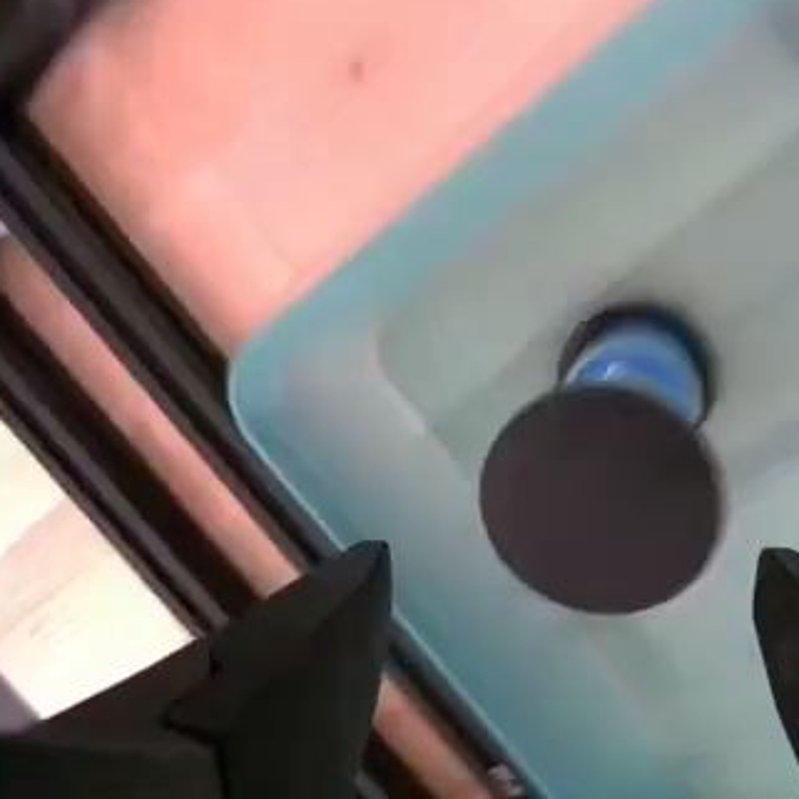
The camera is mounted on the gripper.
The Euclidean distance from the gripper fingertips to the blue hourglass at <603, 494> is 4cm.
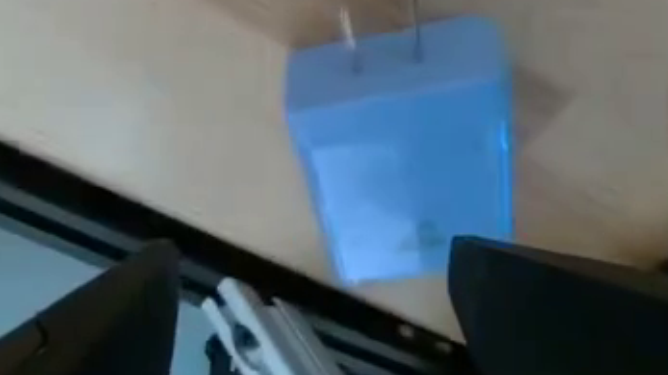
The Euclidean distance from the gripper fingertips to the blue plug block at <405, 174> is 4cm.
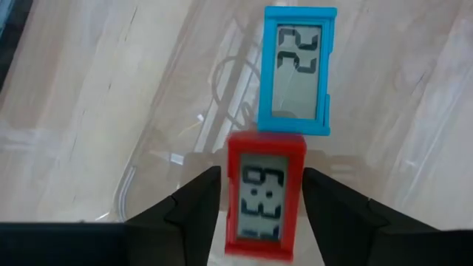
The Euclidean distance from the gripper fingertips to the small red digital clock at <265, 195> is 1cm.
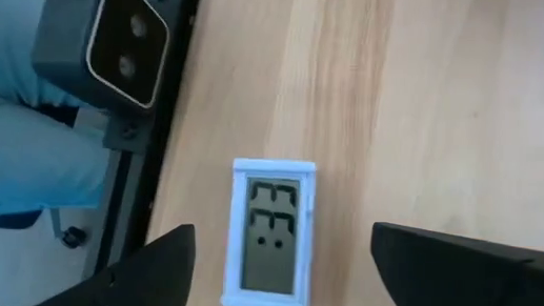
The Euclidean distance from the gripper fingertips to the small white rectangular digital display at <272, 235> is 3cm.
